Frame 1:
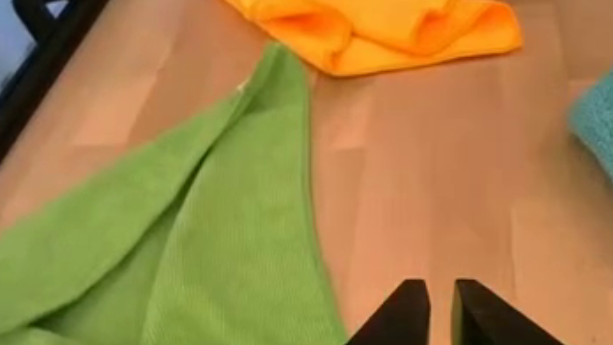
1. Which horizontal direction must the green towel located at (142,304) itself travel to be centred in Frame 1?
right
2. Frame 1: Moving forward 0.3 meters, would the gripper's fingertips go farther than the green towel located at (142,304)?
Yes.
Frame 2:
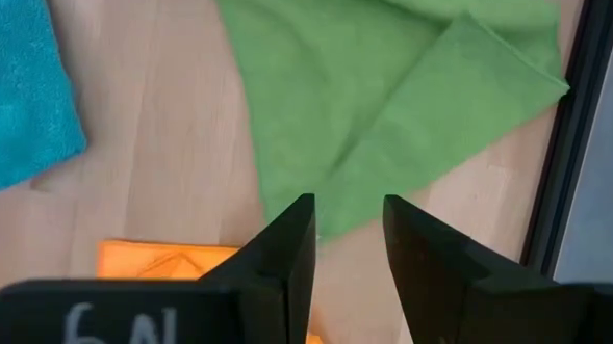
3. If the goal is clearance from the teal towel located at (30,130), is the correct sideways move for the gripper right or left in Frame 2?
right
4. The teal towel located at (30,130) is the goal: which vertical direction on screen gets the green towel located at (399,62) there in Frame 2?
down
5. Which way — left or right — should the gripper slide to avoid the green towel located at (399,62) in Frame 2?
left
